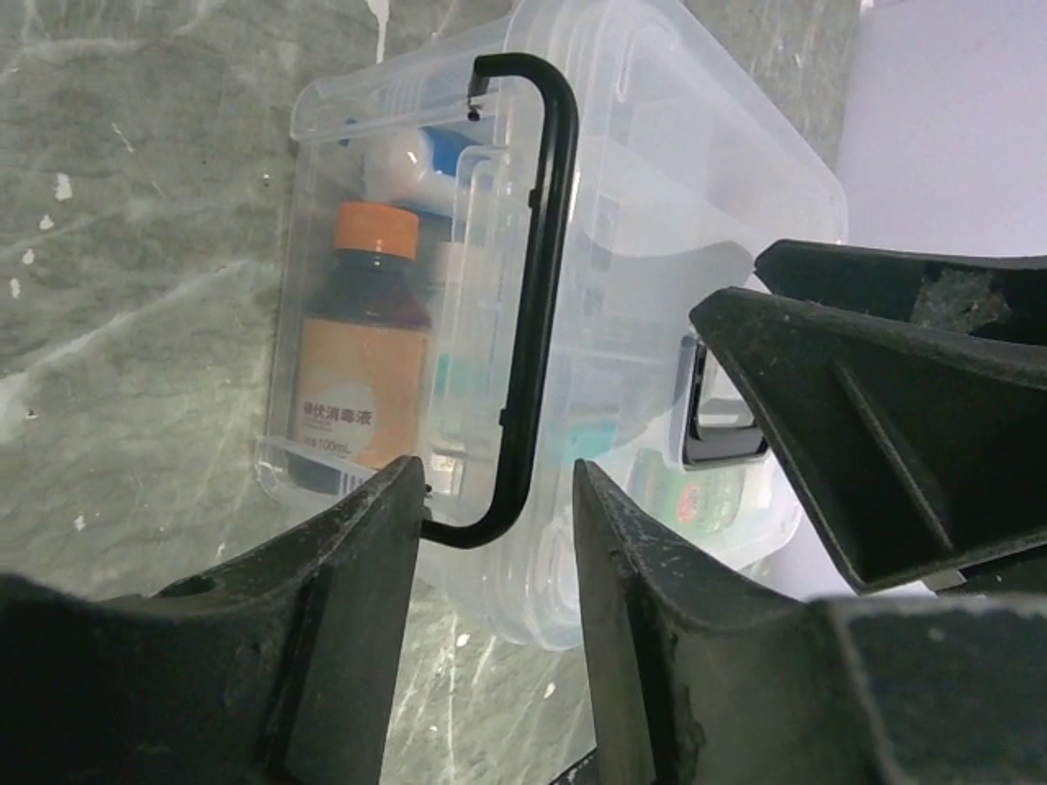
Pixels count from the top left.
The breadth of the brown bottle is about 4.3 cm.
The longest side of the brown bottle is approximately 8.7 cm.
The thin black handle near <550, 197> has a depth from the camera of 13.6 cm.
